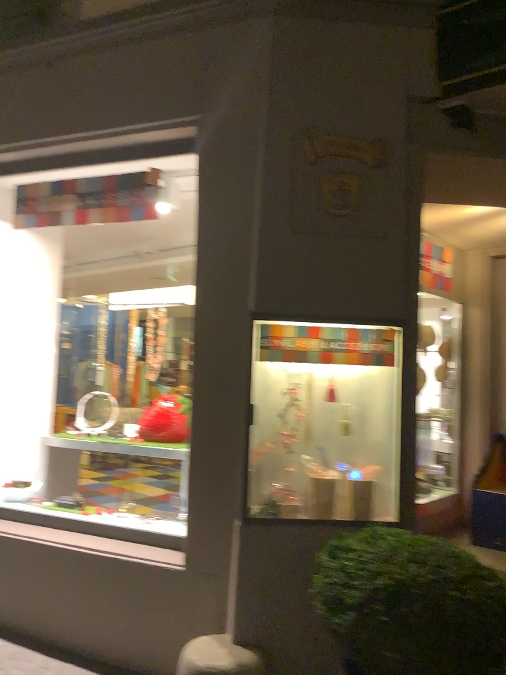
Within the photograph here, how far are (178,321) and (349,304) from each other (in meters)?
1.51

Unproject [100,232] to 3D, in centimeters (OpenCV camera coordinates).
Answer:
(-101, -69, 390)

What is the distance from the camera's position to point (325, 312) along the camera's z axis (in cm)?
280

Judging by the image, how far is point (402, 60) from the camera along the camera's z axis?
295cm

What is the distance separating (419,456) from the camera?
3.14 metres

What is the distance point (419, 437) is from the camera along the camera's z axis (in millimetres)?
3139

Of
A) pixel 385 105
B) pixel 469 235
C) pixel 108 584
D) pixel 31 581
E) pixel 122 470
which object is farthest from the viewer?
pixel 469 235

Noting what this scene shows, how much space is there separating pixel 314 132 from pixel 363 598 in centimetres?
208

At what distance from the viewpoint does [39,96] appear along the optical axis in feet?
11.8

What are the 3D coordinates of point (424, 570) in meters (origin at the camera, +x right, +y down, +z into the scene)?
(0.63, 0.85, 2.17)

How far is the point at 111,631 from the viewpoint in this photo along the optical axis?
10.4 feet

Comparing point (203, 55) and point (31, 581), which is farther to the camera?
point (31, 581)

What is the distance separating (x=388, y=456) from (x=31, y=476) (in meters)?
2.61

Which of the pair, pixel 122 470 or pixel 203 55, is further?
pixel 122 470

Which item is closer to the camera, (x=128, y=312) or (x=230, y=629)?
(x=230, y=629)

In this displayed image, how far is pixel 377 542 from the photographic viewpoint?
241 centimetres

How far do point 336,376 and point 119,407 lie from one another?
1967 millimetres

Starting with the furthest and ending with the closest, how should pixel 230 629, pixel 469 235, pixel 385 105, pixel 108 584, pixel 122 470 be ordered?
pixel 469 235, pixel 122 470, pixel 108 584, pixel 385 105, pixel 230 629

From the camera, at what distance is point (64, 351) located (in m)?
4.52

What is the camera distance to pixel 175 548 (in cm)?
311

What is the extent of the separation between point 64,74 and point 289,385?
231cm

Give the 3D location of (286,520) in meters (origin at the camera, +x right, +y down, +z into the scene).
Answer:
(0.15, 0.84, 2.72)

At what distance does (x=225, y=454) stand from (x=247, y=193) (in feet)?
4.30
